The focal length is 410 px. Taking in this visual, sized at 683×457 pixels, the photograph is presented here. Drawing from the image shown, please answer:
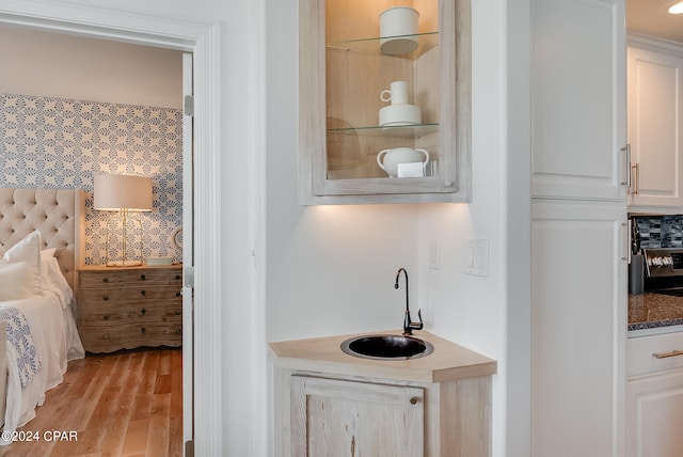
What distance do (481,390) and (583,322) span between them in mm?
449

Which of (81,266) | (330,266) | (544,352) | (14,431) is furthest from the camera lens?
(81,266)

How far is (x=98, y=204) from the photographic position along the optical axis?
12.9 feet

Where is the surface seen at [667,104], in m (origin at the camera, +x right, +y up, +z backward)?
(1.70, 0.65, -2.15)

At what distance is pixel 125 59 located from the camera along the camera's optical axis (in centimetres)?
315

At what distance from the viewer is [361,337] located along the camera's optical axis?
1.59m

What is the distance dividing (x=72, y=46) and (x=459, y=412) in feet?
11.1

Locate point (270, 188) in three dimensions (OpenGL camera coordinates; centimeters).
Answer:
(-26, 15, -152)

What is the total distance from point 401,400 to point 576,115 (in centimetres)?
114

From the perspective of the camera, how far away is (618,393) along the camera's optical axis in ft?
4.84

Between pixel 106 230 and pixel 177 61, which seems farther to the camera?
pixel 106 230

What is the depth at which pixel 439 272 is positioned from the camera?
1.63 meters

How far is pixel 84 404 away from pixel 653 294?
3.62 meters

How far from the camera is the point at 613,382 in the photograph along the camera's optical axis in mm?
1468

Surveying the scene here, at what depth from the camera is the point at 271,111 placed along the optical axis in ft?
5.01

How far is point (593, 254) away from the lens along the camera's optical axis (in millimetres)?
1452

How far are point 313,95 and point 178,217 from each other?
3.51m

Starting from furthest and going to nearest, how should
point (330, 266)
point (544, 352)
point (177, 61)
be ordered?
1. point (177, 61)
2. point (330, 266)
3. point (544, 352)

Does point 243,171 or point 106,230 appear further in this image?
point 106,230

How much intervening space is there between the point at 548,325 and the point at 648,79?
160 cm

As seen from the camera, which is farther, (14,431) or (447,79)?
(14,431)

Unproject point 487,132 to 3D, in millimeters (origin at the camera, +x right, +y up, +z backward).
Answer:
(474, 311, -1336)

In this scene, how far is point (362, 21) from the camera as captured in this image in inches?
59.5
